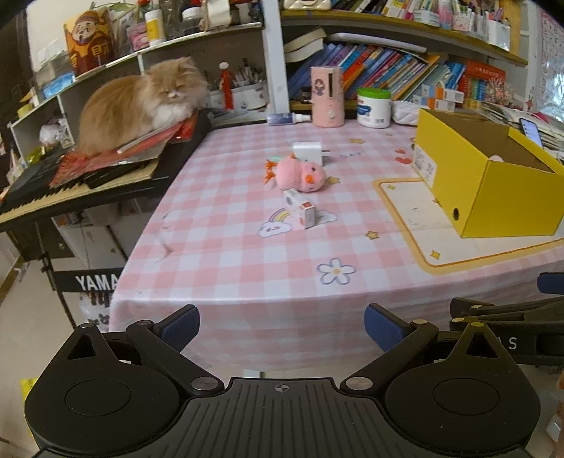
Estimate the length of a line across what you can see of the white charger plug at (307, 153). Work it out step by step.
True size ~ 5.3 cm
Edges: (293, 153), (322, 153)
Apparent size = 322 - 293 = 29 px
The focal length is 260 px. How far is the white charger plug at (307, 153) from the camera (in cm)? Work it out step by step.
Depth = focal length * true size / apparent size = 260 * 5.3 / 29 = 47.5 cm
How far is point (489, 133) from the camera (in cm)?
38.8
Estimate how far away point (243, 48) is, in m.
0.785
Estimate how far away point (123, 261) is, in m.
1.171
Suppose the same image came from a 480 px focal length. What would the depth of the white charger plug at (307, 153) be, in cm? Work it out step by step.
Depth = focal length * true size / apparent size = 480 * 5.3 / 29 = 87.7 cm
